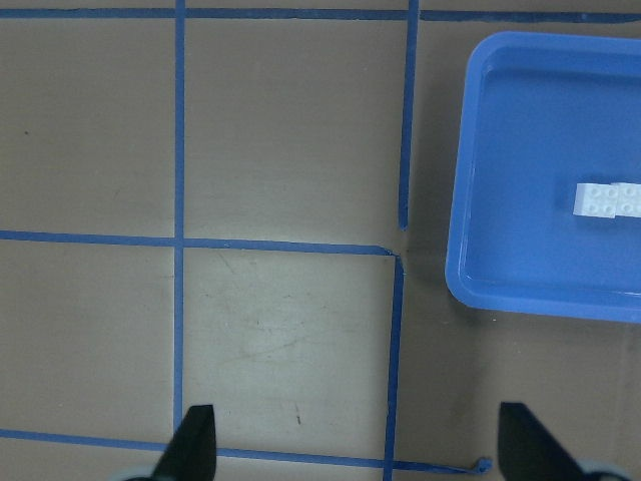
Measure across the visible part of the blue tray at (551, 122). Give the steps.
True size ≈ 26.5 cm
Opposite edges: (541, 313), (561, 35)
Apparent size = √((561 - 541)² + (313 - 35)²) = 279 px
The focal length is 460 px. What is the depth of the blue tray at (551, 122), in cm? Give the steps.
Depth = focal length × true size / apparent size = 460 × 26.5 / 279 = 43.7 cm
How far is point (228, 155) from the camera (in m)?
0.50
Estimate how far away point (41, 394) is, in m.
0.54
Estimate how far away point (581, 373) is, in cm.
49.4
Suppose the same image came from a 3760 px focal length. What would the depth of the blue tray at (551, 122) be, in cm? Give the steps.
Depth = focal length × true size / apparent size = 3760 × 26.5 / 279 = 357.1 cm
